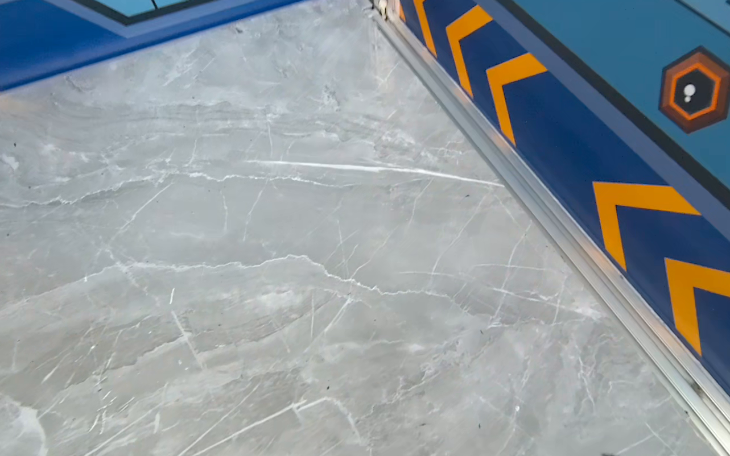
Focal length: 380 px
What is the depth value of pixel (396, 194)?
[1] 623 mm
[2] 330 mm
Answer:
[2]
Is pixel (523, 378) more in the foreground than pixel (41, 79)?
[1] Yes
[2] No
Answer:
[1]
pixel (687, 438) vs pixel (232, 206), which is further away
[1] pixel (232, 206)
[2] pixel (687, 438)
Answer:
[1]
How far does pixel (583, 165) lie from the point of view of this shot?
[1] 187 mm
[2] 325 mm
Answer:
[2]
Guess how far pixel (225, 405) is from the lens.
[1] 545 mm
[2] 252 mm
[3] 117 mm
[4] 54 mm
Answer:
[2]
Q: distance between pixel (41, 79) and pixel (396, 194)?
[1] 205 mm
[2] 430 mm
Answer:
[2]
